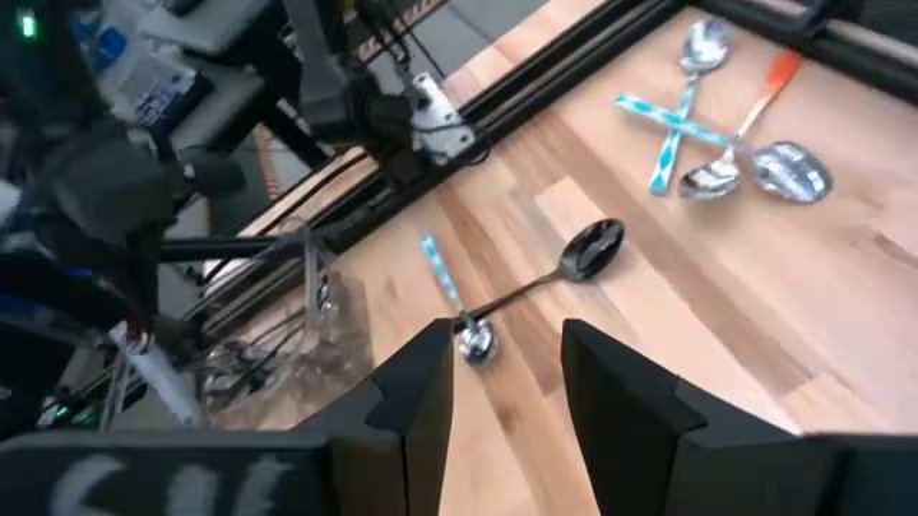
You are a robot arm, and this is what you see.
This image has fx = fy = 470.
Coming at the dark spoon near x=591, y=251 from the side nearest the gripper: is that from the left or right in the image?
left
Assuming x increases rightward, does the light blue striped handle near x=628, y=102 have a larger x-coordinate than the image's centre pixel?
yes
